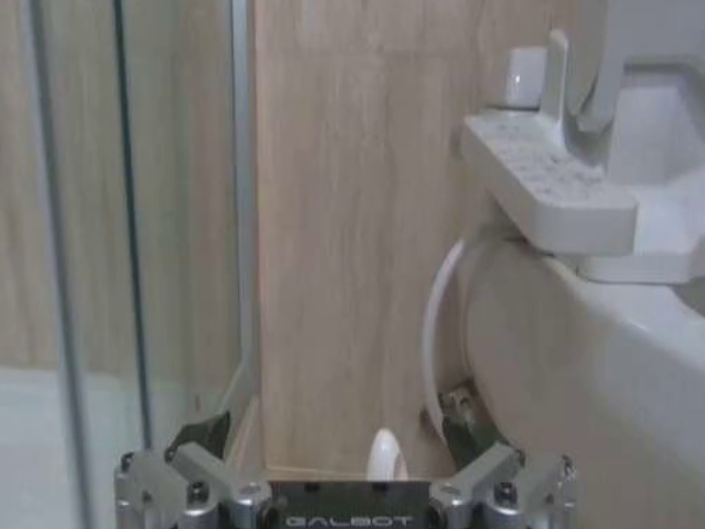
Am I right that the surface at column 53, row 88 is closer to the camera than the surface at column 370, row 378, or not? yes
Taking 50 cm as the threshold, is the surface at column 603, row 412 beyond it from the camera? no
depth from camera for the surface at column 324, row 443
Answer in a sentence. Its depth is about 77.7 cm.
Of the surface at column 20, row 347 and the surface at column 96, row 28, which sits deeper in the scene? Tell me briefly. the surface at column 20, row 347
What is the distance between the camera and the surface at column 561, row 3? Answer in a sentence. That's 73.2 cm.
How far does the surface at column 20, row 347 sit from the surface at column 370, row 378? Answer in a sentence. I get 64.2 cm.
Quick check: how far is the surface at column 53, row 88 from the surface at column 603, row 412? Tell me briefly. Approximately 44.9 cm.
